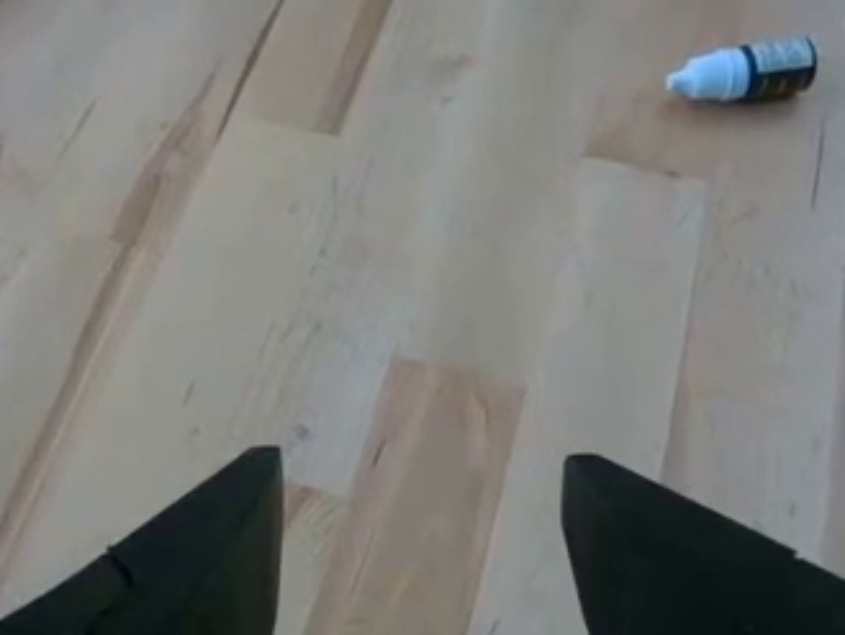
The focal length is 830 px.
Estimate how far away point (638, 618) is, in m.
0.08
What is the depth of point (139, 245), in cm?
29.4
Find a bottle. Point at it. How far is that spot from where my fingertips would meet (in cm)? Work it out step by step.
Where the fingertips would meet: at (426, 485), depth: about 11.0 cm
Bottle: at (748, 73), depth: about 28.5 cm
Forward = object depth - fingertip depth = 28.5 - 11.0 = 17.5 cm
Right of the fingertips: about 12.8 cm
Down from the fingertips: about -11.1 cm
Straight-line distance = sqrt(forward^2 + right^2 + down^2) = sqrt(17.5^2 + 12.8^2 + (-11.1)^2) = 24.4 cm
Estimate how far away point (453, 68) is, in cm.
31.7
